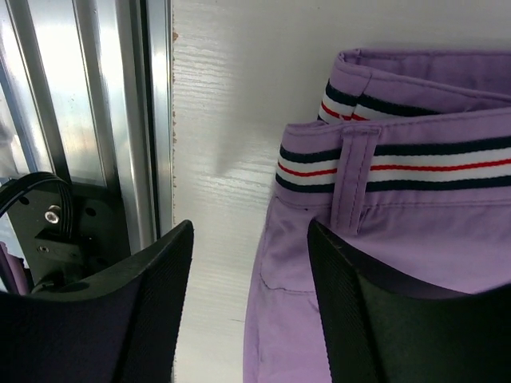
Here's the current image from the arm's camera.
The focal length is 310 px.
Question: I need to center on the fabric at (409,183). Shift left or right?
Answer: Right.

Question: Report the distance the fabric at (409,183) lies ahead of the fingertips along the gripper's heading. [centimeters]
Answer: Around 0.7 centimeters.

